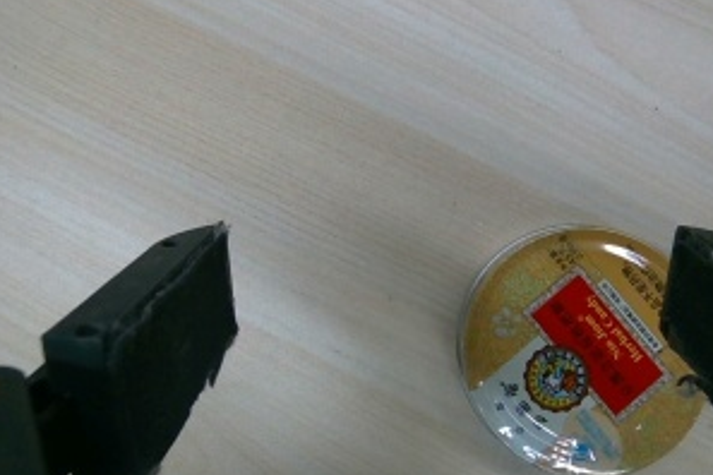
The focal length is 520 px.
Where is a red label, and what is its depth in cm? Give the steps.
Location: (574, 317)
Endpoints: (554, 293), (640, 394)
Size in pixels = sqrt((640 - 554)^2 + (394 - 293)^2) = 133 px
Actual size ≈ 3.6 cm
Depth = focal length * actual size / size in pixels = 520 * 3.6 / 133 = 14.1 cm
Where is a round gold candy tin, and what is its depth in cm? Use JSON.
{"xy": [584, 397], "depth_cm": 14.4}
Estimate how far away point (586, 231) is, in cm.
14.7
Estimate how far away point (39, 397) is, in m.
0.06
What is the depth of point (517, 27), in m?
0.18
